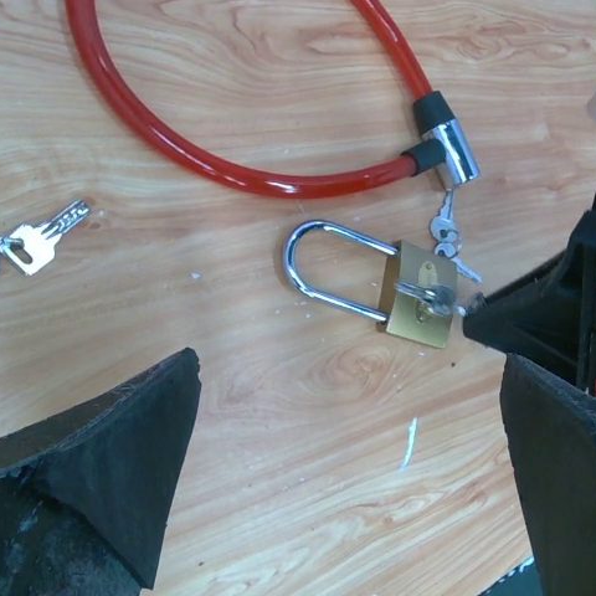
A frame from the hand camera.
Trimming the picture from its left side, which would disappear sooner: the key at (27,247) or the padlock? The key
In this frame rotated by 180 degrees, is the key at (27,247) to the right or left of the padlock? Right
